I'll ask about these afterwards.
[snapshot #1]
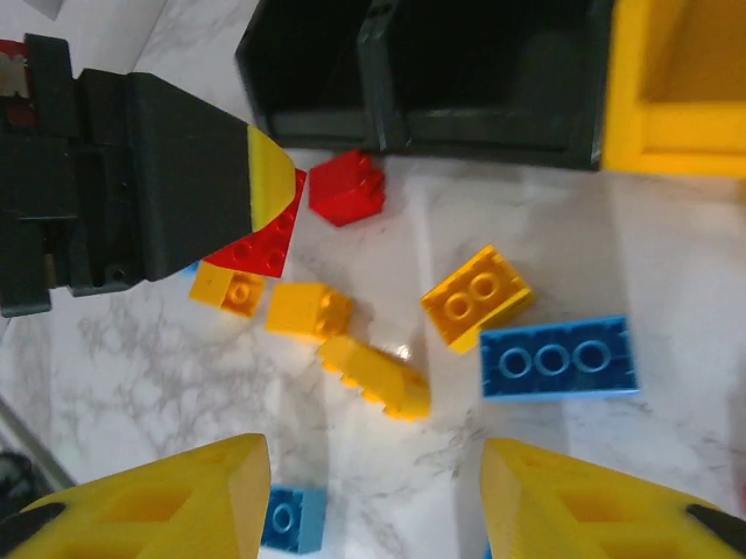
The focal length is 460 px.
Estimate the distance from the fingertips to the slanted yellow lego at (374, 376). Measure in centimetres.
13.8
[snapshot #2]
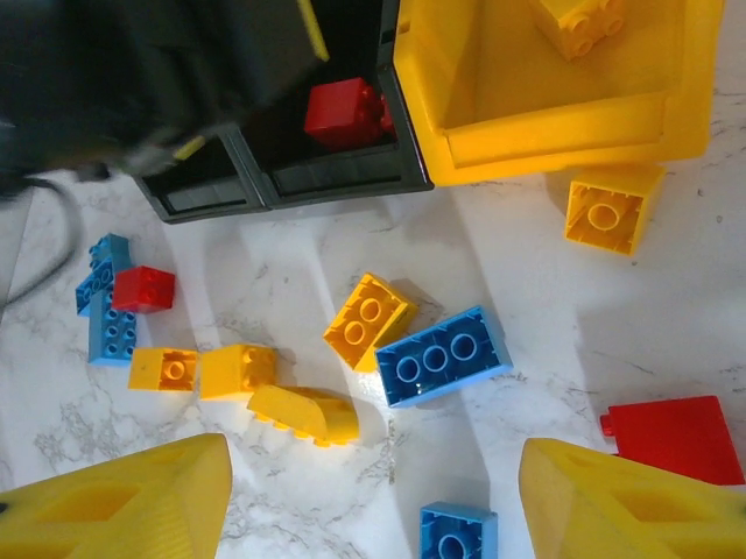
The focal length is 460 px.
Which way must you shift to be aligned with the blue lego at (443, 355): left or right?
right
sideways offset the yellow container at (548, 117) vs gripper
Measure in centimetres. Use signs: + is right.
7.5
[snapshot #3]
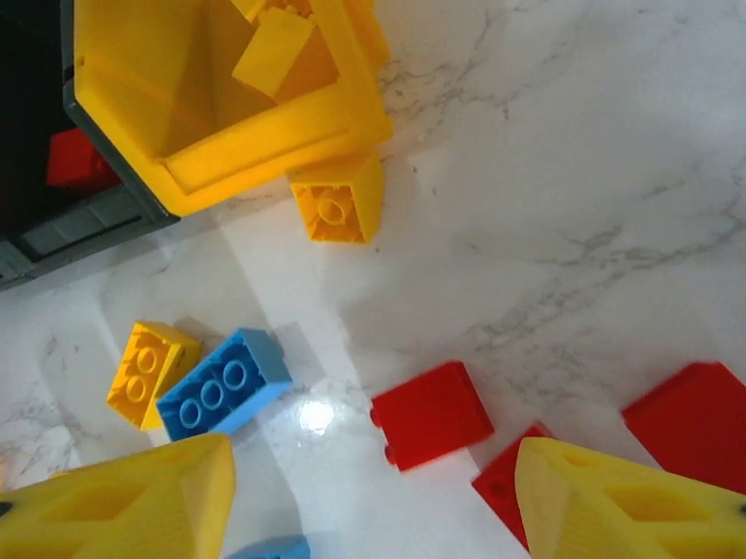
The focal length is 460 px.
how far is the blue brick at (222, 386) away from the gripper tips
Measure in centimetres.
14.0
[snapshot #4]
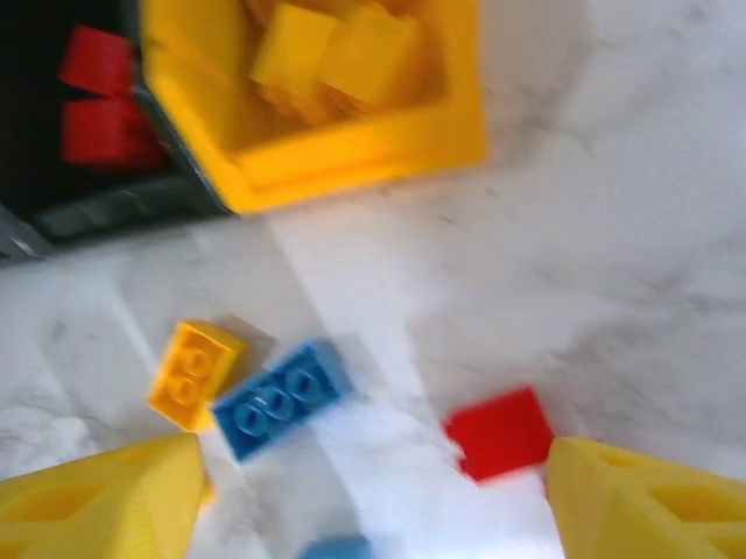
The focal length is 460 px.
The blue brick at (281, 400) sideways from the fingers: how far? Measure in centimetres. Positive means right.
-4.5
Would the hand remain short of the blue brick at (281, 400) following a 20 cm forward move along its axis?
no
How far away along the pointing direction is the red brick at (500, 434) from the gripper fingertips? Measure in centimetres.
7.9
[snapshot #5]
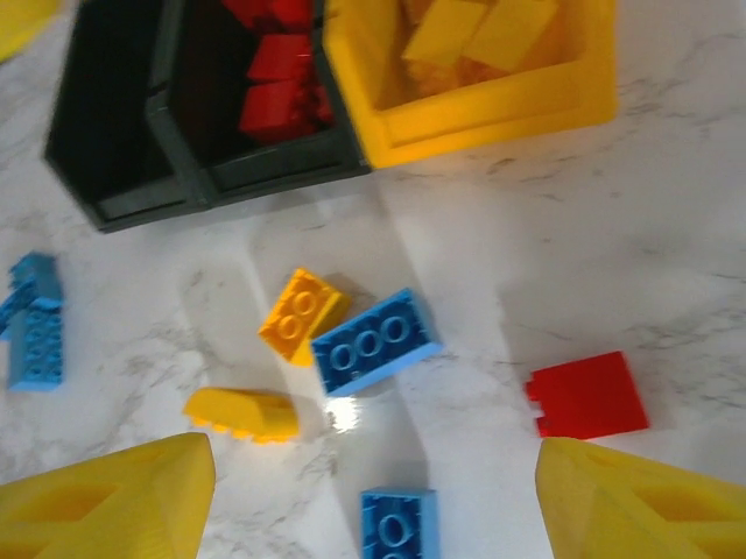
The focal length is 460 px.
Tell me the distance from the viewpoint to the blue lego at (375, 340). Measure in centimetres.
23.7
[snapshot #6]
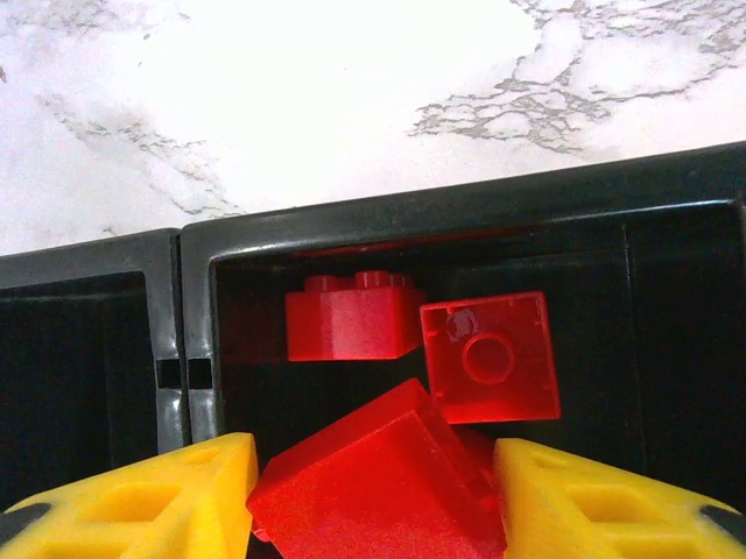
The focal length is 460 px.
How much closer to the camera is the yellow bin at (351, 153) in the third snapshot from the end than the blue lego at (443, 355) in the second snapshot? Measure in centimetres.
3.9
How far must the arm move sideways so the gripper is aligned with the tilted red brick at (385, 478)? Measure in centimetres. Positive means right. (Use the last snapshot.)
0.2
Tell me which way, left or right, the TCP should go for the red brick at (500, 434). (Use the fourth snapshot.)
right
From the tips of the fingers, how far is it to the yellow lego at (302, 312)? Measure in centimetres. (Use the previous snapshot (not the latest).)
17.3
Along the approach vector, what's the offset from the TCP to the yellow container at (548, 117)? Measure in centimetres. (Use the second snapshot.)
14.5
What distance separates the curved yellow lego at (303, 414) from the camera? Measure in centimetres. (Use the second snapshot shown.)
25.3
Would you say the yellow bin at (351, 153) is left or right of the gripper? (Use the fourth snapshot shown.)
left
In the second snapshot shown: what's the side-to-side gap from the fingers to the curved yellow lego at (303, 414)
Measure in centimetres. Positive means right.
-4.0
